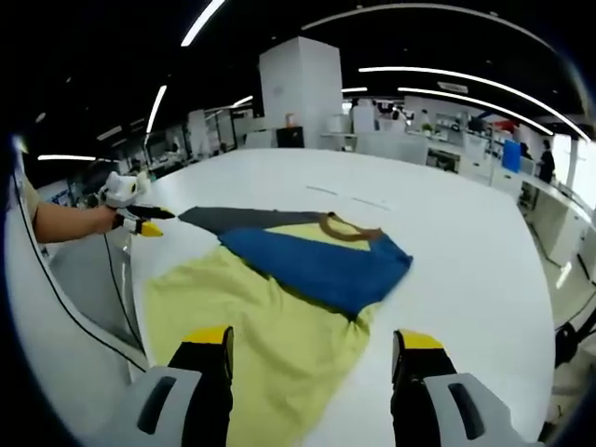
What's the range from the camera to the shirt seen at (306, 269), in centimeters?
28 centimeters
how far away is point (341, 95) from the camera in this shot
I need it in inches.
110 inches
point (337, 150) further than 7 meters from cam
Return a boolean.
false
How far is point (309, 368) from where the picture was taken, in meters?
0.16 meters
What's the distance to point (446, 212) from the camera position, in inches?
17 inches
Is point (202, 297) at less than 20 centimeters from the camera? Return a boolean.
false
